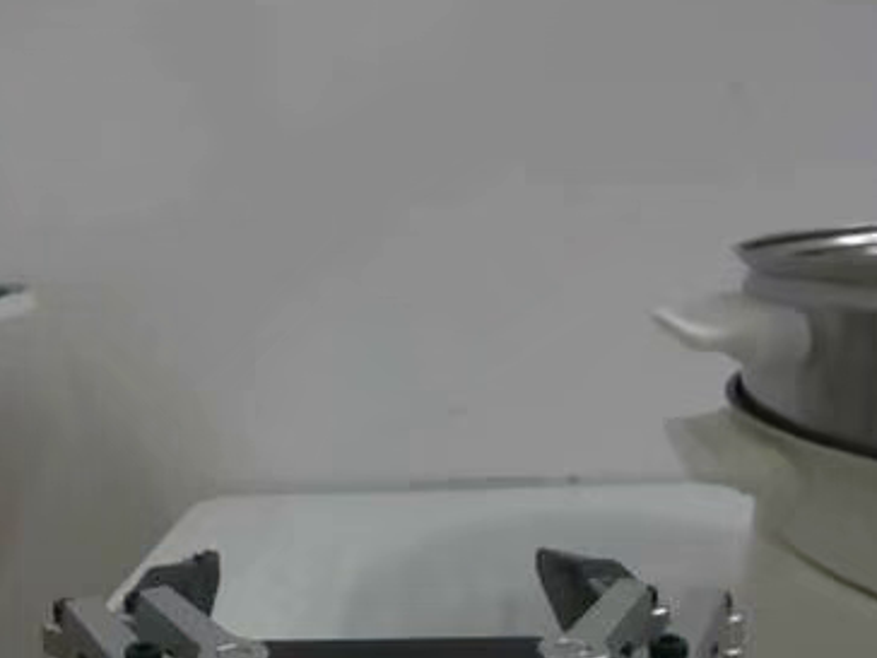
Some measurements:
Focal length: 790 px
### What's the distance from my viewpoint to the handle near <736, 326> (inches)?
It's 13.0 in away.

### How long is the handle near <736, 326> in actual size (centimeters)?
That's around 6.2 cm.

